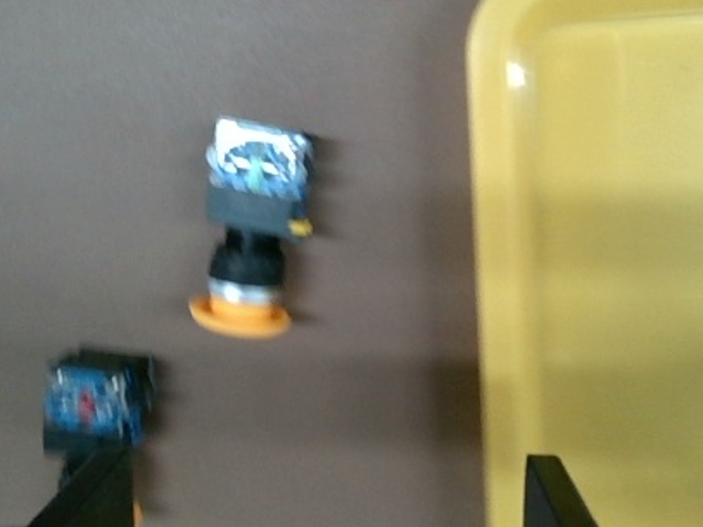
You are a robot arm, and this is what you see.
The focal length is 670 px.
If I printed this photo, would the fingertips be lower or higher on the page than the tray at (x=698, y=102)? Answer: In the photo, the fingertips appear lower than the tray at (x=698, y=102).
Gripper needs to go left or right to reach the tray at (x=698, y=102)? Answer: Should be right.
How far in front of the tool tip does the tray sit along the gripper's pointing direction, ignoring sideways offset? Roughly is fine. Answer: I'd say 10 cm.
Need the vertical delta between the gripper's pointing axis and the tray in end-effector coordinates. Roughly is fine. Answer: Looks like 10 cm up.
